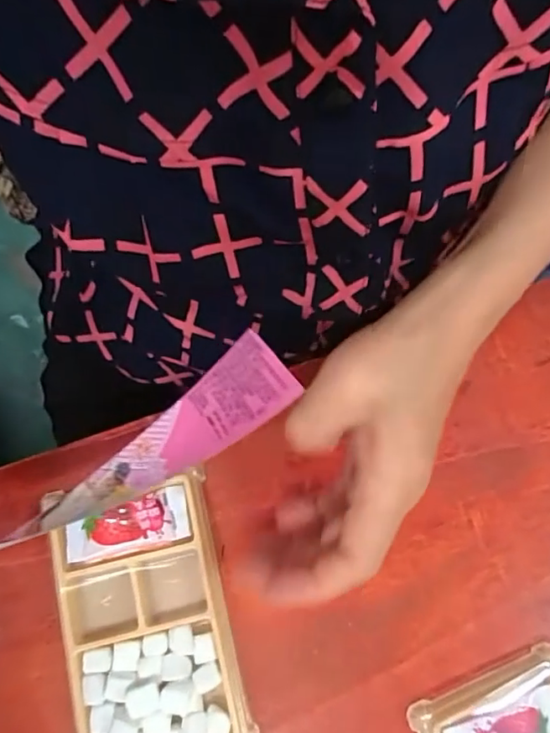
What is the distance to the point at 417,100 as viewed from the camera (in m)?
0.203

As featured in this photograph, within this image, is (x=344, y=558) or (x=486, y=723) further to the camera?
(x=486, y=723)

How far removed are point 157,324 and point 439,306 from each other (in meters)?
0.196

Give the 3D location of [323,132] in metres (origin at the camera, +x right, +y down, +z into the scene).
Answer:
(0.018, -0.084, 0.210)

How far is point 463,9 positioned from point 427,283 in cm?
8.9

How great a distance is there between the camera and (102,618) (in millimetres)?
260

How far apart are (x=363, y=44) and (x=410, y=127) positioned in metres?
0.043

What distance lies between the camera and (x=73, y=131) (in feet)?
0.743

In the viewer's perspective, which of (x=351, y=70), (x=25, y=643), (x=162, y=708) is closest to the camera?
(x=351, y=70)

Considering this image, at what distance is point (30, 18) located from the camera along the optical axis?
0.644 ft

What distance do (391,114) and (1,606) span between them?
0.906 feet

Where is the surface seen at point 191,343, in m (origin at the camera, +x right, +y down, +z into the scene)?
(-0.052, -0.012, 0.354)

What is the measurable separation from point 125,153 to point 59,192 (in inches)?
1.52

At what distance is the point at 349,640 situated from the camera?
0.256 meters

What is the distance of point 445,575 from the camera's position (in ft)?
0.874

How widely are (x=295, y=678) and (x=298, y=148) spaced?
9.20 inches

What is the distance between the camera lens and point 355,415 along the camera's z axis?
198mm

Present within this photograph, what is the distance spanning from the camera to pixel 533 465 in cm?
29.2

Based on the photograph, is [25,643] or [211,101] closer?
[211,101]

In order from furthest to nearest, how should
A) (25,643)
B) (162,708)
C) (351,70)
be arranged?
1. (25,643)
2. (162,708)
3. (351,70)

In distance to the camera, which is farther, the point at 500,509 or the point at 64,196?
the point at 500,509

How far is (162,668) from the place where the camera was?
24.4 cm

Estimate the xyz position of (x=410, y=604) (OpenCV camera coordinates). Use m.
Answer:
(0.068, 0.120, 0.261)
